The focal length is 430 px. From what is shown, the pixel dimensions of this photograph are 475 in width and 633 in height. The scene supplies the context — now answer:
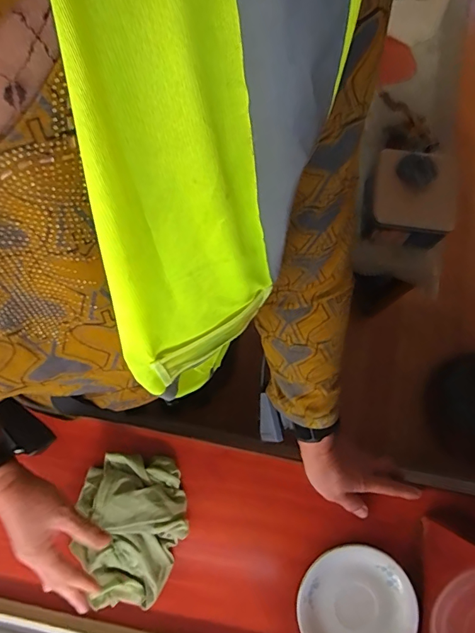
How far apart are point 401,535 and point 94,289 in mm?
513

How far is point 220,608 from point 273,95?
574 millimetres

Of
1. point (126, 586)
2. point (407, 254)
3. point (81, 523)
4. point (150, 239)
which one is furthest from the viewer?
point (407, 254)

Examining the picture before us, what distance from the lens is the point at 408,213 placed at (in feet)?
3.002

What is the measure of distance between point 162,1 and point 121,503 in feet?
1.728

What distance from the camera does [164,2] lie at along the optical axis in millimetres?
164

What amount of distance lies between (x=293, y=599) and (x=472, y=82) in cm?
187.3

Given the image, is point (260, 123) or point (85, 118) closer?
point (85, 118)

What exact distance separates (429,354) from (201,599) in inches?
47.58

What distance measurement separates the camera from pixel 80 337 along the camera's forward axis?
283mm

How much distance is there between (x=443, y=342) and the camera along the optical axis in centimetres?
147.1

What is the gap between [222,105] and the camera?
0.651 ft

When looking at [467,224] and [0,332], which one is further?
[467,224]

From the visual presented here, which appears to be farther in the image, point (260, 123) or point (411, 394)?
point (411, 394)

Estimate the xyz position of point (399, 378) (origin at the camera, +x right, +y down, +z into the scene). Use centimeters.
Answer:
(56.7, 21.8, 148.3)

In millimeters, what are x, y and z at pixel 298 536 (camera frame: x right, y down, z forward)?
(78, 284, 544)

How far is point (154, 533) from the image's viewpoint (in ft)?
1.705

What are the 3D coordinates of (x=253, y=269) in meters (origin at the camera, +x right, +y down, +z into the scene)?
(0.011, -0.031, 0.286)

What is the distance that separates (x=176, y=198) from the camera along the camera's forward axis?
0.223 m

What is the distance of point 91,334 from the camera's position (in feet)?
0.921

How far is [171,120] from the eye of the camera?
0.194m

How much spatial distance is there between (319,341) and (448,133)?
901mm

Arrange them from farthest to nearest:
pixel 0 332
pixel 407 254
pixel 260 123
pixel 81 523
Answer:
pixel 407 254, pixel 81 523, pixel 0 332, pixel 260 123
